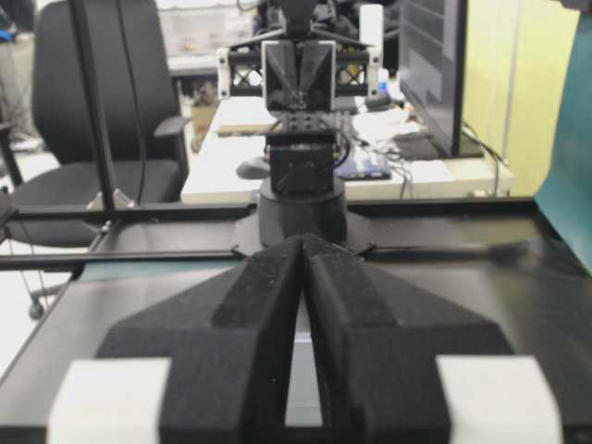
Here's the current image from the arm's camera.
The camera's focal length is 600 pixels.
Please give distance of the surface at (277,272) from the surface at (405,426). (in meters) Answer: Around 0.053 meters.
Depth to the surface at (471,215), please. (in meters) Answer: It's 0.874 meters away.
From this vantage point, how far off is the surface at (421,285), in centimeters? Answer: That's 10.7 centimeters.
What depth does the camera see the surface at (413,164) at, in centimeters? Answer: It's roughly 119.6 centimeters from the lens.
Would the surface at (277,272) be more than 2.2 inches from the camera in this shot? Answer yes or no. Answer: yes
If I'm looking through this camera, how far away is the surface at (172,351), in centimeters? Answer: Looks like 8.1 centimeters.
